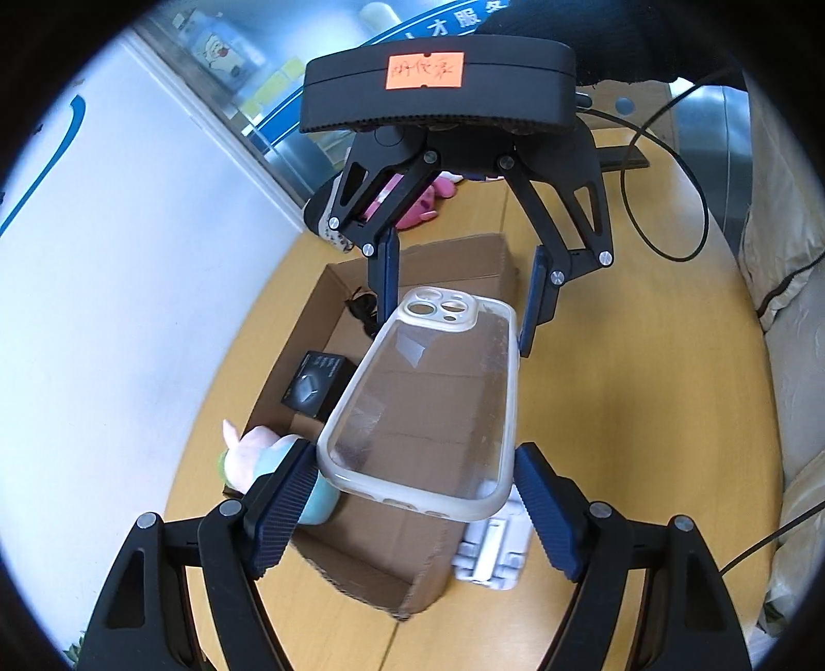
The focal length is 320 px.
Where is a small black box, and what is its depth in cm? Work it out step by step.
Position in the image: (316, 385)
Endpoints: (302, 414), (335, 354)
Apparent size = √((335 − 302)² + (414 − 354)²) = 68 px
Physical size ≈ 10.4 cm
Distance from the camera = focal length × physical size ÷ apparent size = 320 × 10.4 ÷ 68 = 48.9 cm
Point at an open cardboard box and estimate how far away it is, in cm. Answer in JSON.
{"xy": [402, 562], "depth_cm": 30.1}
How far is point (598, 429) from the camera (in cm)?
28.6
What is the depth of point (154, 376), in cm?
66.4
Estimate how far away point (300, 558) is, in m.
0.369
